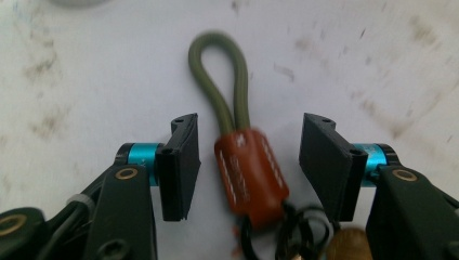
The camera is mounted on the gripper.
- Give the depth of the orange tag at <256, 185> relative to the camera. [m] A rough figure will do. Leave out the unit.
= 0.10
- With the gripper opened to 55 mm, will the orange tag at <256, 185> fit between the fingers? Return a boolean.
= True
